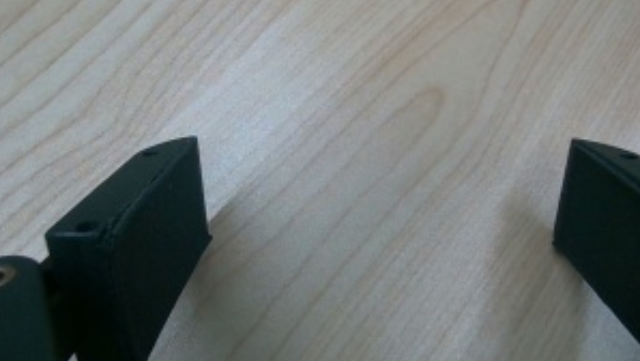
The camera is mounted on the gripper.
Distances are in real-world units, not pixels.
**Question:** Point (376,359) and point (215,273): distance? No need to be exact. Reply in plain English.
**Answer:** About 38mm apart.

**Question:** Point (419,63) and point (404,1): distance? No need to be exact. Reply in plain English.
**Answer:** About 22mm apart.

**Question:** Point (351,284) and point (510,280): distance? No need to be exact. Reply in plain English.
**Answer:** About 34mm apart.

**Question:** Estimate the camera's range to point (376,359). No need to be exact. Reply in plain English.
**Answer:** I'd estimate 93mm.

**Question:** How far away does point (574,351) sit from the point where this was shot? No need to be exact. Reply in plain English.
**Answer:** It's about 92mm away.

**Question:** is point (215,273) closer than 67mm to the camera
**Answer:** nope

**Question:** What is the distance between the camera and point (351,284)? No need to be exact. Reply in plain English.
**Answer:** Depth: 99mm.

